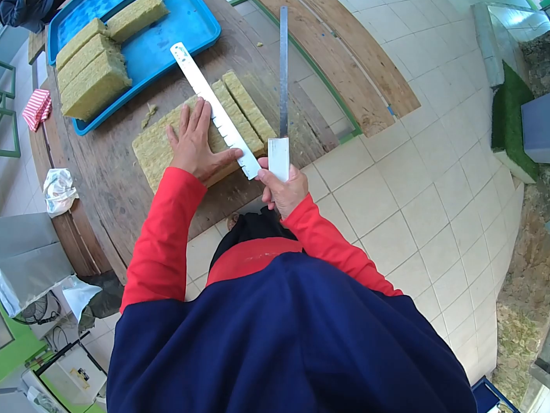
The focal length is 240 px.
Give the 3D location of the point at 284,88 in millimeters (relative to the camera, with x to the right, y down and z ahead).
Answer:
(15, -189, 352)

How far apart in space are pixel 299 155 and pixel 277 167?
0.100 meters

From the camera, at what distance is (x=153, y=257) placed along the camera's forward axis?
11.20 inches

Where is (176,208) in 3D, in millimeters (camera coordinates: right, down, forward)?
(-135, 2, 310)

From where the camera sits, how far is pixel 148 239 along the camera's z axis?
0.953ft

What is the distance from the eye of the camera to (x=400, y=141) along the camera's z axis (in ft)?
3.902

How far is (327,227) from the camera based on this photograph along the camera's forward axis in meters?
0.361

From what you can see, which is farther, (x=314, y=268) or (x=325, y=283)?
(x=314, y=268)

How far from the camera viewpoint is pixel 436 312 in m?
1.273

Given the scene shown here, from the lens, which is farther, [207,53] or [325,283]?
[207,53]

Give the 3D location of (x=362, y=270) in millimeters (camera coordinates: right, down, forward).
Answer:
(136, 99, 343)

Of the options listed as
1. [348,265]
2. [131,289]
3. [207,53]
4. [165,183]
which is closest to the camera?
[131,289]

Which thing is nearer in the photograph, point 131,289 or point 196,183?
point 131,289

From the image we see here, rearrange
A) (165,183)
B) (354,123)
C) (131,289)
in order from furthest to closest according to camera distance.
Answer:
(354,123)
(165,183)
(131,289)

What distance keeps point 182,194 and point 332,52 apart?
75.7cm

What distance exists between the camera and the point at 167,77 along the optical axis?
0.432 m

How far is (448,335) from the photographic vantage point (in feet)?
4.223

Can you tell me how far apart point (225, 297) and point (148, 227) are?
0.474 feet

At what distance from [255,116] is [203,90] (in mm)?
108

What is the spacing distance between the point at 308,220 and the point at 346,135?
0.928 metres

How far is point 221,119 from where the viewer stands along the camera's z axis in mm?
379

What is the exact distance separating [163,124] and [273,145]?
0.204 metres

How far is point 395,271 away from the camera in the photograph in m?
1.230
